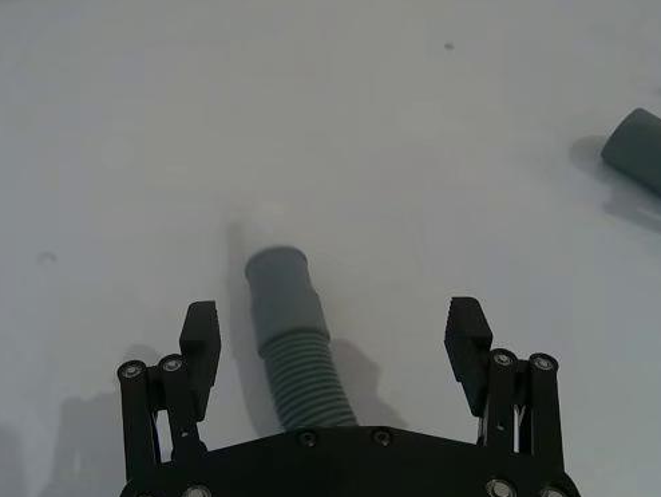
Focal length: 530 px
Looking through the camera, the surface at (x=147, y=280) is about 197 millimetres away.
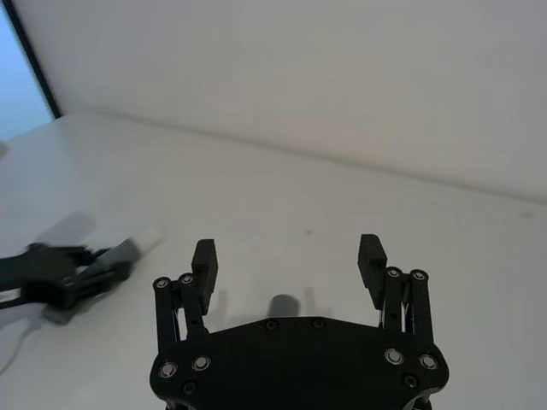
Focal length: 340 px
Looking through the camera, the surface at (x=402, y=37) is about 404 millimetres away.
